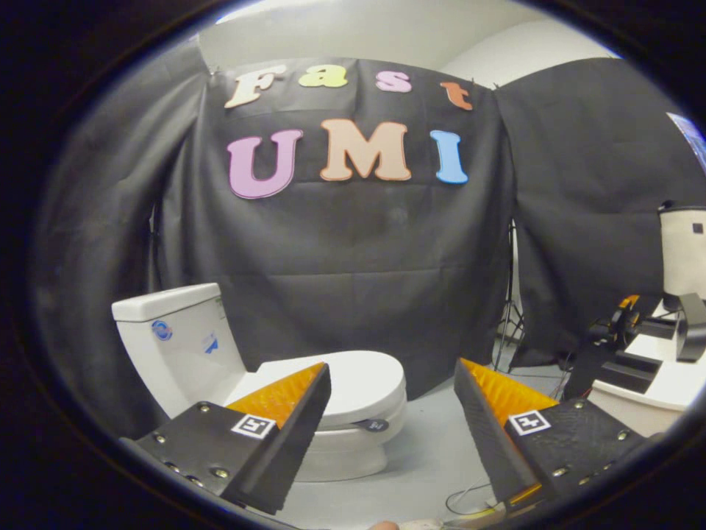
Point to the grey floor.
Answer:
(434, 442)

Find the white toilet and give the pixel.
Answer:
(331, 413)

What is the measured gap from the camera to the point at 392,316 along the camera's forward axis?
90.5 centimetres

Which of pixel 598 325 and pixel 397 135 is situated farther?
pixel 397 135

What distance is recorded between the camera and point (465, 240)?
3.002 ft

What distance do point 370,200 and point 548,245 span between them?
2.714 ft

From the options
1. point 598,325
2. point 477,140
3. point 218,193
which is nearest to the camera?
point 598,325

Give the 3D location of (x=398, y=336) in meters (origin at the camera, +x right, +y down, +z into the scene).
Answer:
(0.179, 0.329, 0.922)

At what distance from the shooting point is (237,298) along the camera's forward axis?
0.906 meters

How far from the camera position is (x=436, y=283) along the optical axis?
2.986ft

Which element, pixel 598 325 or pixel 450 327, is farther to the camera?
pixel 450 327

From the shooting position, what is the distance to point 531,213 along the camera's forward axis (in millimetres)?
889

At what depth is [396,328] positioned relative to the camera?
91.6 cm

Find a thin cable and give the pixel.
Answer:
[462,505]

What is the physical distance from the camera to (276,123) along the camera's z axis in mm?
816

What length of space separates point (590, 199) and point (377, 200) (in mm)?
930

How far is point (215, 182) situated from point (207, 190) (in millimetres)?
53

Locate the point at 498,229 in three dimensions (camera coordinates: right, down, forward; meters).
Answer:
(0.684, -0.206, 0.991)

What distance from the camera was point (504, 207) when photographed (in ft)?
3.253

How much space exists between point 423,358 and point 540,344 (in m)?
0.615
